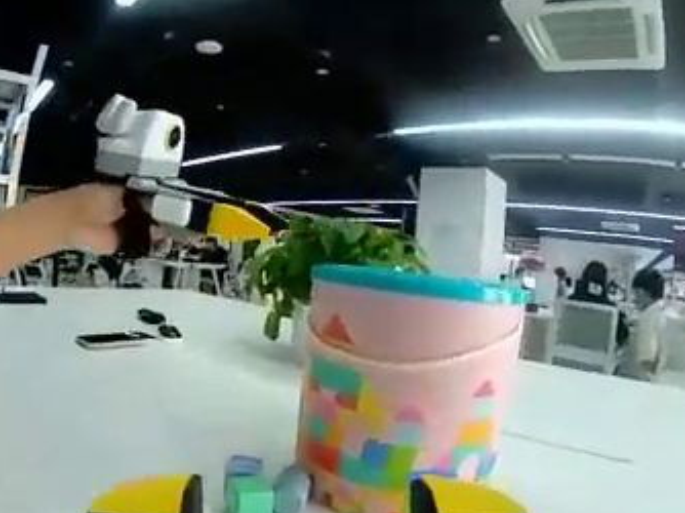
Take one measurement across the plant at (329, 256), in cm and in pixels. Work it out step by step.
Actual span ≈ 27.5 cm
Opposite edges: (259, 289), (389, 230)
Span in pixels = sqrt((389 - 259)^2 + (289 - 230)^2) = 143 px
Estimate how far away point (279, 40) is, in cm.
301.5
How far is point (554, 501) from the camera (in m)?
0.327
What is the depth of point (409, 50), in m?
2.853
